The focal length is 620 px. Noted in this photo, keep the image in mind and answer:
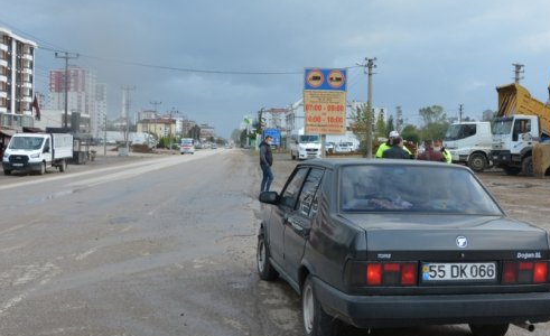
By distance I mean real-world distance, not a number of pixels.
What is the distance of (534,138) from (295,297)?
83.6ft

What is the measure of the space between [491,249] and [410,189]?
3.47ft

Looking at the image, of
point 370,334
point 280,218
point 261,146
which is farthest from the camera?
point 261,146

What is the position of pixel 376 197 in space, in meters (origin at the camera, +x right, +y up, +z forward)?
(0.81, -0.24, 4.91)

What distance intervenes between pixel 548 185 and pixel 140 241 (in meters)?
19.0

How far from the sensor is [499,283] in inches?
163

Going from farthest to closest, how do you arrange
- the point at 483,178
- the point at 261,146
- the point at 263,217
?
1. the point at 483,178
2. the point at 261,146
3. the point at 263,217

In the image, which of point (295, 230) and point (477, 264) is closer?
point (477, 264)

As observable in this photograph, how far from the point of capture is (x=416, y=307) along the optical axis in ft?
13.1

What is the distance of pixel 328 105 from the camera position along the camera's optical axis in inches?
761

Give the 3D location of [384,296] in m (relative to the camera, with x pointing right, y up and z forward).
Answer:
(0.71, -0.84, 4.02)

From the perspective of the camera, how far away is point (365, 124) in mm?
63569

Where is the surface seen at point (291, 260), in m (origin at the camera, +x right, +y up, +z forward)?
(0.15, -0.81, 5.50)

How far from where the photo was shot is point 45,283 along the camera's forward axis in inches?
274

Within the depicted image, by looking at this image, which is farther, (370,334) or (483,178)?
(483,178)

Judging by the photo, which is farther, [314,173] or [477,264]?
[314,173]

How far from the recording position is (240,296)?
6429 mm

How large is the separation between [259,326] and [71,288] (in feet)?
8.04

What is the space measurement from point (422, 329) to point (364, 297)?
1.55 meters

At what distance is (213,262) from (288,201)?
238cm

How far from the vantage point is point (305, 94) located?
1925 centimetres

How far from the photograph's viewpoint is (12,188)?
69.8ft

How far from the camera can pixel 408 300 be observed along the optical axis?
401 centimetres
